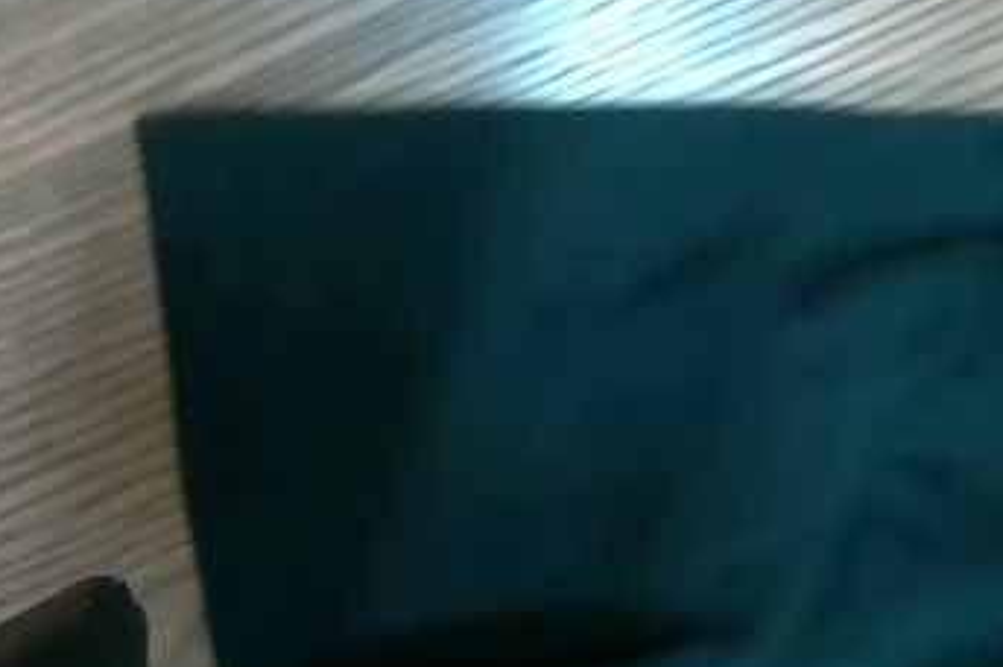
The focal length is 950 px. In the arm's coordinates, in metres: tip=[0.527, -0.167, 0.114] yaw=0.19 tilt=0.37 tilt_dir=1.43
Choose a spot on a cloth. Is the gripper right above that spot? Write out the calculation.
Cloth: at (840, 384)
Going straight down, the gripper lands at: (523, 398)
Offset right in the image ~ 0.072 m
Offset up in the image ~ 0.002 m
Image right, in the arm's axes = (cos(yaw), sin(yaw)) = (cos(0.19), sin(0.19)) = (0.982, 0.189)
Image up, in the arm's axes = (-sin(yaw), cos(yaw)) = (-0.189, 0.982)
Move = offset right * image right + offset up * image up = 0.072 * (0.982, 0.189) + 0.002 * (-0.189, 0.982) = (0.070, 0.016) m
New position = tip + move = (0.527, -0.167) + (0.070, 0.016) = (0.597, -0.151) m
Distance to move = sqrt(0.070**2 + 0.016**2) = 0.072 m
Lined up (within 0.02 m)? 0.072 >= 0.02, so no
